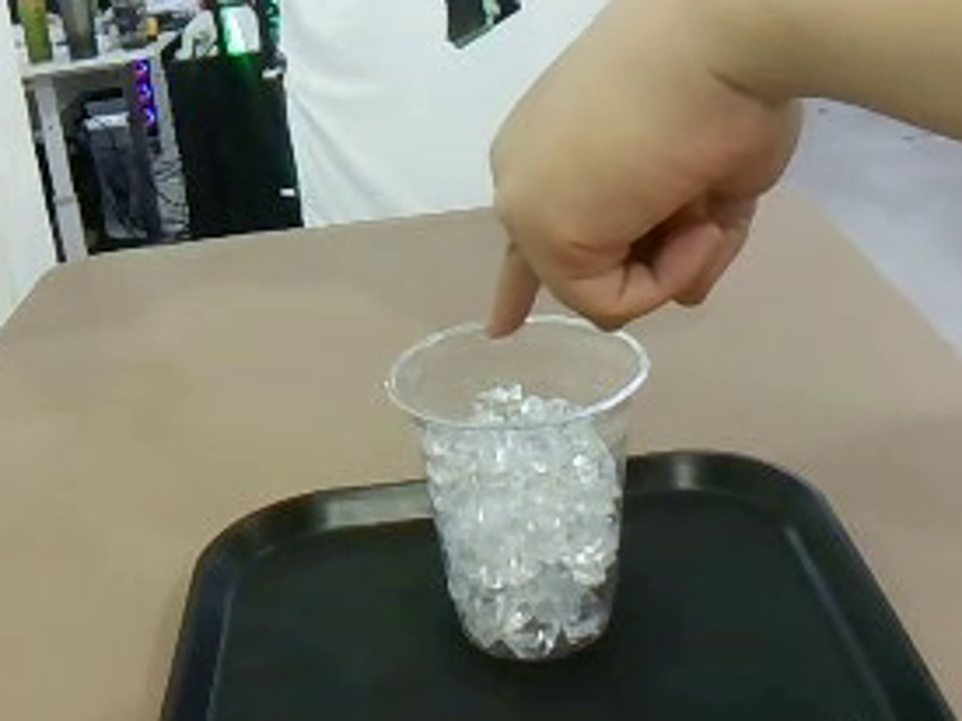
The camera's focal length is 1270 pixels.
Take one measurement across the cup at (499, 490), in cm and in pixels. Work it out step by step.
True size ≈ 11.3 cm
Edges: (476, 642), (525, 324)
Size in the image = √((525 − 476)² + (642 − 324)²) = 322 px
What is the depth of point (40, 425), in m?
0.699
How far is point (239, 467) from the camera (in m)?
0.612
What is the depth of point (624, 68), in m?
0.329
